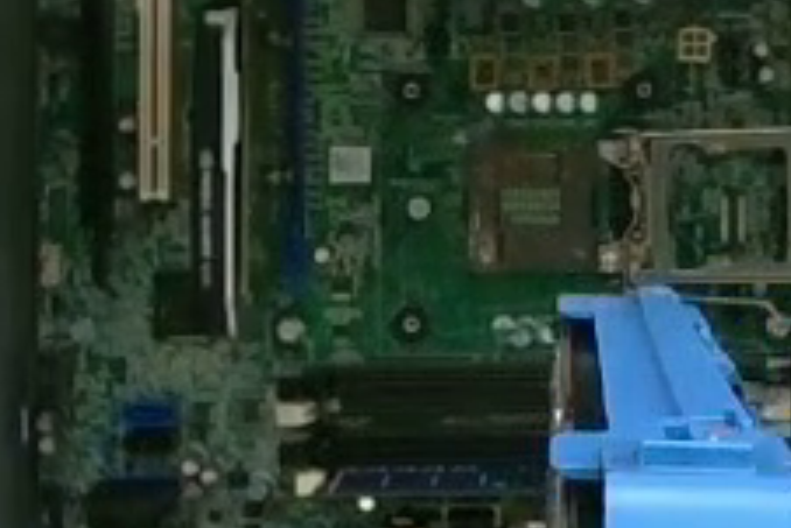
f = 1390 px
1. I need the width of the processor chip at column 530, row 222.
approximately 0.039 m
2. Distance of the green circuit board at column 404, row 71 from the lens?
approximately 0.448 m
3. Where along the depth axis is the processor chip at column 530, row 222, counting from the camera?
approximately 0.446 m
